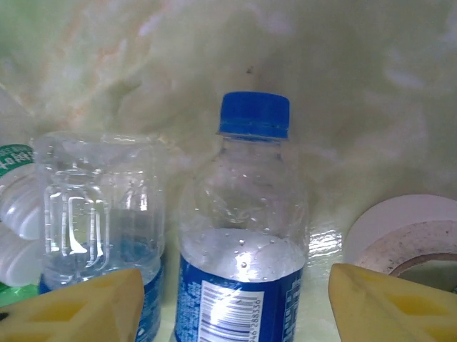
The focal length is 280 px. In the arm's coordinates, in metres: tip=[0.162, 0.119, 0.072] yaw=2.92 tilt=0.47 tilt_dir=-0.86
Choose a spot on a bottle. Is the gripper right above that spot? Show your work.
Bottle: at (243, 236)
Going straight down, the gripper lands at: (247, 263)
Offset right in the image ≈ -0.004 m
Offset up in the image ≈ 0.008 m
Image right, in the arm's axes = (cos(yaw), sin(yaw)) = (cos(2.92), sin(2.92)) = (-0.976, 0.220)
Image up, in the arm's axes = (-sin(yaw), cos(yaw)) = (-0.220, -0.976)
Move = offset right · image right + offset up · image up = -0.004 · (-0.976, 0.220) + 0.008 · (-0.220, -0.976) = (0.002, -0.009) m
Goal = tip + move = (0.162, 0.119) + (0.002, -0.009) = (0.164, 0.110) m
Distance to move = √(0.002² + (-0.009)²) = 0.009 m
Lined up (within 0.02 m)? 0.009 < 0.02, so yes
